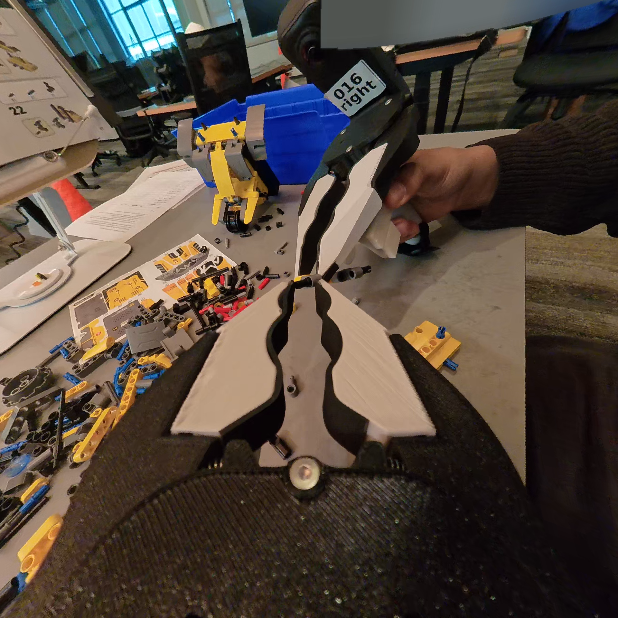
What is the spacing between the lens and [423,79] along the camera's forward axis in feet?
4.234

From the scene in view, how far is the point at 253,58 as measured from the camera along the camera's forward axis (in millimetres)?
4885

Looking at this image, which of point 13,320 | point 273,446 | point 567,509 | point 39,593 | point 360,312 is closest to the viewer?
point 39,593

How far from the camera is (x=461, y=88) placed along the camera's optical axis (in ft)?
8.951

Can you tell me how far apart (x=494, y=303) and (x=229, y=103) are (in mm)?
641

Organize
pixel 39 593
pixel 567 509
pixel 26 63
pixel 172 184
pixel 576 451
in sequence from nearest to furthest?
pixel 39 593 < pixel 567 509 < pixel 576 451 < pixel 26 63 < pixel 172 184

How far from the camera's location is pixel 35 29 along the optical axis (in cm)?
29.2

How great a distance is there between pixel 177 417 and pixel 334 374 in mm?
44

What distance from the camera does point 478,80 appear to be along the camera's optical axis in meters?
3.067

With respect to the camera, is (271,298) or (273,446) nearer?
(271,298)

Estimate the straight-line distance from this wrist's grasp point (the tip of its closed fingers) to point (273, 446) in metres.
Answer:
0.109

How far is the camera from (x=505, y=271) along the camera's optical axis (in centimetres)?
23.5

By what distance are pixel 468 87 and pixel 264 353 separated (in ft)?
13.987

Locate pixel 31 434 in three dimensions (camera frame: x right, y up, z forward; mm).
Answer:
(-226, -102, 211)

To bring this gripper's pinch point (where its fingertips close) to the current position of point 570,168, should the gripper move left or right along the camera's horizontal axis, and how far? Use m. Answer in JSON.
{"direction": "right", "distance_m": 0.236}

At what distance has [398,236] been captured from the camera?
20.1 centimetres

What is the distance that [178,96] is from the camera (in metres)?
1.999

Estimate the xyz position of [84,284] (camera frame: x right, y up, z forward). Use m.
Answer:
(-0.313, 0.035, 0.361)

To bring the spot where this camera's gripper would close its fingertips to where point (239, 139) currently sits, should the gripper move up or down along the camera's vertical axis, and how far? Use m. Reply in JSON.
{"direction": "up", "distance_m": 0.194}

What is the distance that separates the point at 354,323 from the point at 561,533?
24.6cm

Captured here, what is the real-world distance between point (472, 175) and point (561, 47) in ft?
7.039

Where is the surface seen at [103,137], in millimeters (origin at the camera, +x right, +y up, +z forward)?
(-262, 219, 331)

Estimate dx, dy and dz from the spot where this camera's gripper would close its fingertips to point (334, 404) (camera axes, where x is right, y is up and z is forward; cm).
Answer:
(0.7, -4.1, -8.1)

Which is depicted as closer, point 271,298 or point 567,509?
point 271,298

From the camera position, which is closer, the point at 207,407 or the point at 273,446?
the point at 207,407

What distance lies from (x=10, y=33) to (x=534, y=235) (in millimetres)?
1758

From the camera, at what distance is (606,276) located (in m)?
1.046
